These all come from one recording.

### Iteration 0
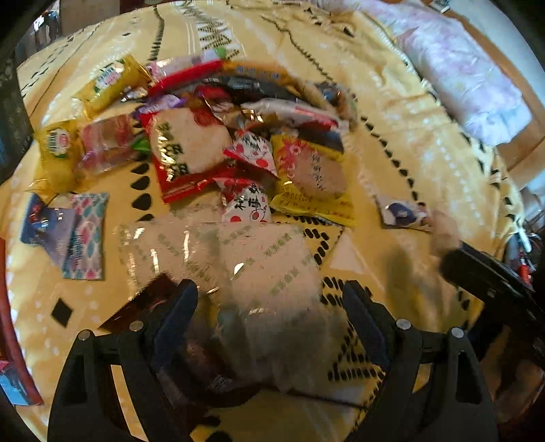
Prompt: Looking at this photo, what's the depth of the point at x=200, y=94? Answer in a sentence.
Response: I'd say 17.4 cm.


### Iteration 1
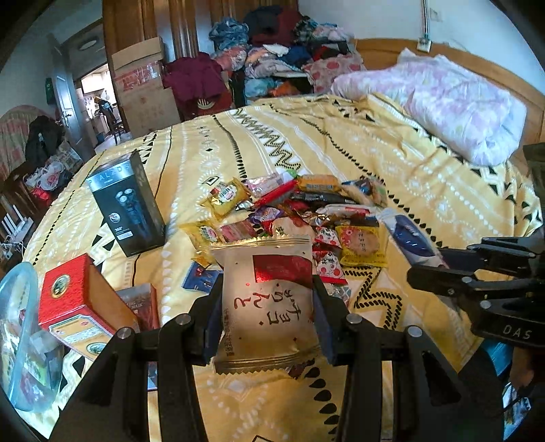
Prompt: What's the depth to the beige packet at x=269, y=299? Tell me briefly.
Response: Maybe 9.0 cm.

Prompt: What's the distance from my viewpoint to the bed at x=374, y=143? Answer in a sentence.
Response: The bed at x=374, y=143 sits about 60.2 cm away.

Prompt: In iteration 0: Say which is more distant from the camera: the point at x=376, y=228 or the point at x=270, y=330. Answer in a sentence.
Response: The point at x=376, y=228 is more distant.


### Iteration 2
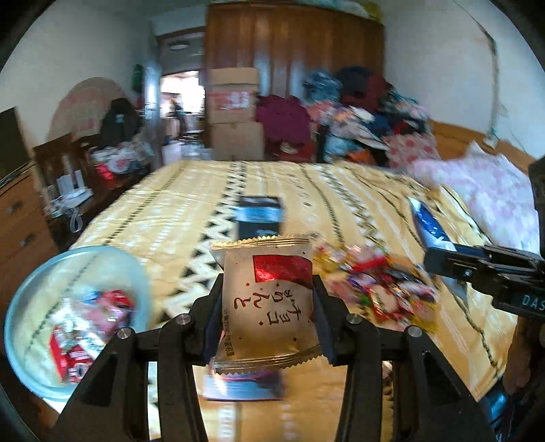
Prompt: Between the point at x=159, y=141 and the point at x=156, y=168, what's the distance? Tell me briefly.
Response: Approximately 59.1 cm.

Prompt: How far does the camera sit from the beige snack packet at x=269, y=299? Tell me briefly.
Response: Maybe 9.1 cm.


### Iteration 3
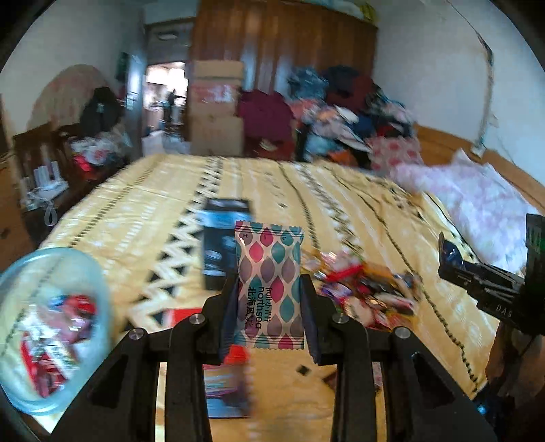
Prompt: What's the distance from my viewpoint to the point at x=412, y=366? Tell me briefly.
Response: Approximately 4.5 cm.

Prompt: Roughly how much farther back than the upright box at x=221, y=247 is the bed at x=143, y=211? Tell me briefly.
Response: Something like 23.4 cm.

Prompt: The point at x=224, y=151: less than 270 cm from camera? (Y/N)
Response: Y


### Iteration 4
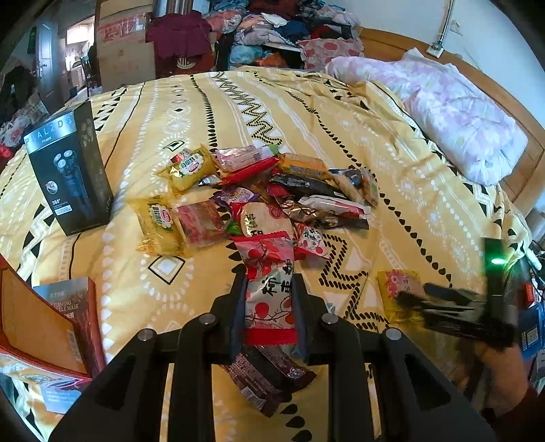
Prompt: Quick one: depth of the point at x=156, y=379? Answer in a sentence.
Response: I'd estimate 4.9 cm.

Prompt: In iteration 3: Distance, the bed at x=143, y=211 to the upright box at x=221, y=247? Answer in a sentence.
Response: It comes to 42.5 cm.

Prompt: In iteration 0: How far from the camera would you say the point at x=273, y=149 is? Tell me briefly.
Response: Looks like 18.0 cm.

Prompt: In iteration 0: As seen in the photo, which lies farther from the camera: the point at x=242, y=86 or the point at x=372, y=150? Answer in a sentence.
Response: The point at x=372, y=150 is further.

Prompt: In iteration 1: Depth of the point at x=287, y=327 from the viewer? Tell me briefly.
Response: Approximately 8.6 cm.

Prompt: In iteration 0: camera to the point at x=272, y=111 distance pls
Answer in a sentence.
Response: The camera is 18.4 cm from the point at x=272, y=111.

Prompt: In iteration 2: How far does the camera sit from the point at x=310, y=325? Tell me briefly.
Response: Looks like 9.1 cm.

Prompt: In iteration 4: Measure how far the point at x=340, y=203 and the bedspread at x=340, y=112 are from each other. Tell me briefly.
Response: Roughly 48.8 cm in a straight line.

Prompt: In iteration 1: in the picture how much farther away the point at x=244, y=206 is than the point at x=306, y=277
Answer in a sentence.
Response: Depth difference is 34.6 cm.

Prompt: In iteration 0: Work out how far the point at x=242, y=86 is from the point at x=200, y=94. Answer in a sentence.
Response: The distance is about 4.6 cm.

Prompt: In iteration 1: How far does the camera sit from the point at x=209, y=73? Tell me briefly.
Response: Maybe 119.2 cm.

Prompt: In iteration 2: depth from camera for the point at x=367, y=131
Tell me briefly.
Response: Somewhere near 146.5 cm.

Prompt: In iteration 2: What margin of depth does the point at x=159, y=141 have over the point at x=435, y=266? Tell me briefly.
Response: 238.5 cm more distance.

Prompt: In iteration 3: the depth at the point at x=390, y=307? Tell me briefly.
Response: Roughly 40.8 cm.

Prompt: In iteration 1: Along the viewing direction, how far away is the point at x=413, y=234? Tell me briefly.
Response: 12.3 cm, roughly.

